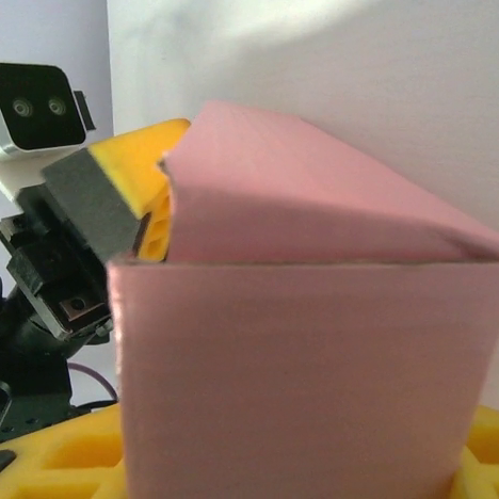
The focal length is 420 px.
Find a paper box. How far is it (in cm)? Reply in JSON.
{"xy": [306, 347], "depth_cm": 4.7}
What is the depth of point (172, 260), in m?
0.044
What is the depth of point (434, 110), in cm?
12.0
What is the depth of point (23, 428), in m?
0.260
